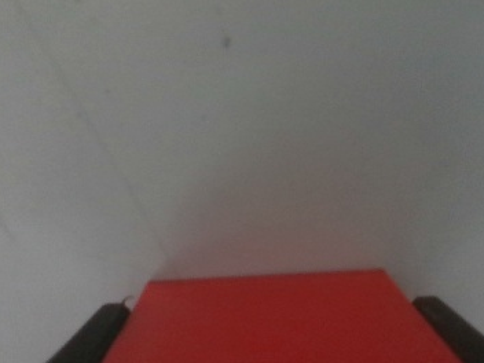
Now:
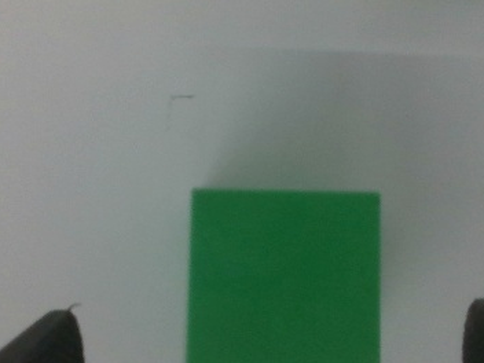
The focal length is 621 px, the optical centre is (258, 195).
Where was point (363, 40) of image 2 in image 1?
out of view
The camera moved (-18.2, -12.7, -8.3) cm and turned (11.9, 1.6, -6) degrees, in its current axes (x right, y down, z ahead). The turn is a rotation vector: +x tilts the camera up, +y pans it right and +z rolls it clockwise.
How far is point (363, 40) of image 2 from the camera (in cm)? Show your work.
Match in image 1: out of view, so can't triangulate
Depth by eye ≈ 21.1 cm
